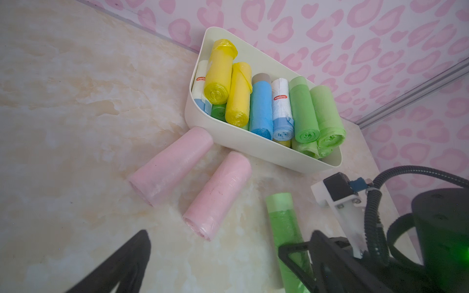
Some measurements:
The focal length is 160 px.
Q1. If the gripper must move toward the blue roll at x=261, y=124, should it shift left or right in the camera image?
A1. Right.

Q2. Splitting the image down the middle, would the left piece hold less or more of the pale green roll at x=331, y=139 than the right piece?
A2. Less.

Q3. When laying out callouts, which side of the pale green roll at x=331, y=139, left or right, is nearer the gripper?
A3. Left.

